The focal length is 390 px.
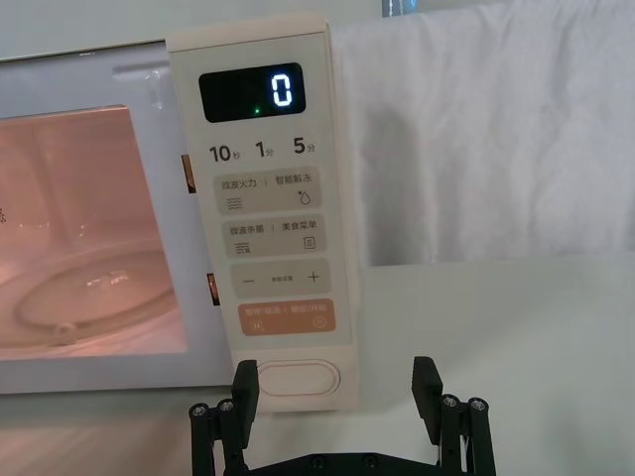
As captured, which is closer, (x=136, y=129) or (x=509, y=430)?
(x=136, y=129)

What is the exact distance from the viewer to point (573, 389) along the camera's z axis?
278 mm

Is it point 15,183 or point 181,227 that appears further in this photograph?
point 15,183

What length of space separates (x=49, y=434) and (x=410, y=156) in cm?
48.4

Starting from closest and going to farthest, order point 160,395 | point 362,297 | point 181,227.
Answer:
point 181,227, point 160,395, point 362,297

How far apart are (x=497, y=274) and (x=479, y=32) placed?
11.59 inches

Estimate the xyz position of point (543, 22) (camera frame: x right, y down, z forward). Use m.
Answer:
(0.271, -0.261, 0.463)

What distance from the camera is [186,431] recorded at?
274 millimetres

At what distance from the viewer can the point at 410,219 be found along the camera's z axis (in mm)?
566

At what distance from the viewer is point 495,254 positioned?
0.575 metres

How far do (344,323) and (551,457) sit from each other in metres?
0.147

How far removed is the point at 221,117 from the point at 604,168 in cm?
54.1

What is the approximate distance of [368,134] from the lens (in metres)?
0.530

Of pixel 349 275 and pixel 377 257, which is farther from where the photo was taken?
pixel 377 257

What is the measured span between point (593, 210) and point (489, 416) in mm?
420

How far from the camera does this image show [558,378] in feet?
0.952

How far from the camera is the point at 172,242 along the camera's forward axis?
227 millimetres

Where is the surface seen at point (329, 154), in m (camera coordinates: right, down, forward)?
(0.007, -0.045, 0.203)

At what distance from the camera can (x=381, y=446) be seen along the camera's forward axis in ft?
0.818

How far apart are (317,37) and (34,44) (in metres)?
0.757

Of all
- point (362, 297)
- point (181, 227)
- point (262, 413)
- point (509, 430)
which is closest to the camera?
point (181, 227)

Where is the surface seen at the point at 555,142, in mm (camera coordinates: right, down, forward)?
(316, -130, 512)

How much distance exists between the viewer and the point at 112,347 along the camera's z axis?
30.2 centimetres
